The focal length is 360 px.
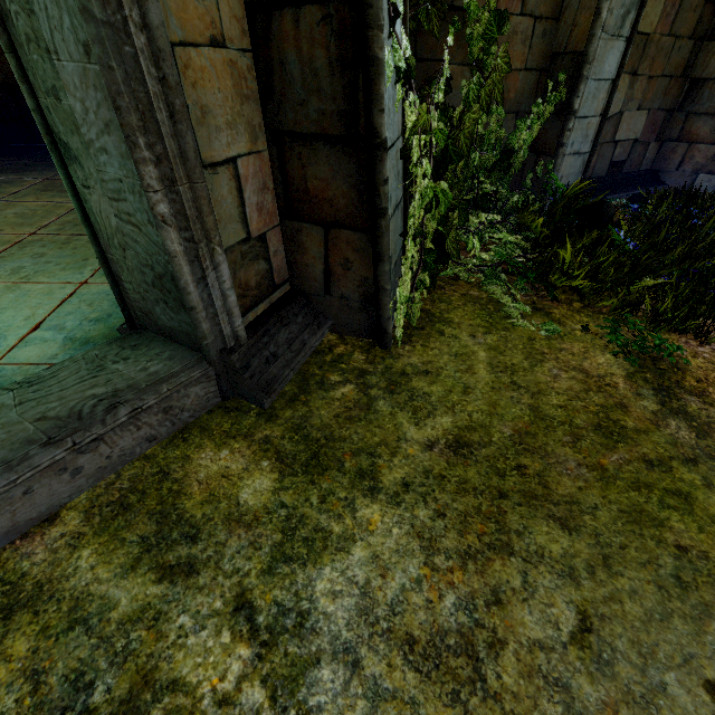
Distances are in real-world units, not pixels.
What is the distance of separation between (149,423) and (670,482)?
8.91 feet

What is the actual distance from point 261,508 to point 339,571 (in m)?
0.48

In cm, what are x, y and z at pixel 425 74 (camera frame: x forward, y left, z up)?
(360, -68, 285)

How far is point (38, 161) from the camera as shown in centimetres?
646

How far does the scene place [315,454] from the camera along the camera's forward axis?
2.01 m

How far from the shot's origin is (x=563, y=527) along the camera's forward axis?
166 centimetres

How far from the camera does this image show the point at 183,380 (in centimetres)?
201

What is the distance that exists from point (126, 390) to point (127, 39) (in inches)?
59.6

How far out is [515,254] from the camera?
3344 millimetres

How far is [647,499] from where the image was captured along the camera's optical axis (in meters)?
1.74

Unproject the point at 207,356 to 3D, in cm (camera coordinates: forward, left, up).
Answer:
(207, 87, 0)

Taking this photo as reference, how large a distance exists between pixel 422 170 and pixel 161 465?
7.08ft

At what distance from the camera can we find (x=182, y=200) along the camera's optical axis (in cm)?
164

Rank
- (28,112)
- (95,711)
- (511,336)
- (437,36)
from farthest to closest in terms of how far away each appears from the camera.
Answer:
(28,112) > (437,36) > (511,336) > (95,711)

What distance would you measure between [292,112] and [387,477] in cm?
208

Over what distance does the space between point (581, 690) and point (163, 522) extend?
179 centimetres

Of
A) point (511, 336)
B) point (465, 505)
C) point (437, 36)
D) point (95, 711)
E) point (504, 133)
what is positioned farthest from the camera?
point (504, 133)

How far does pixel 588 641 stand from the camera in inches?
52.5

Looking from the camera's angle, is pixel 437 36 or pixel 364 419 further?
pixel 437 36

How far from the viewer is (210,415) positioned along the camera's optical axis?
2207 millimetres

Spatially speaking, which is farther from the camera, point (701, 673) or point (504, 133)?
point (504, 133)

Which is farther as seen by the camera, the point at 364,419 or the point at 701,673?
the point at 364,419

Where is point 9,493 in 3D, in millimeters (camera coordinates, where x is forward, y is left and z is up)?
(1515, 1474, -575)
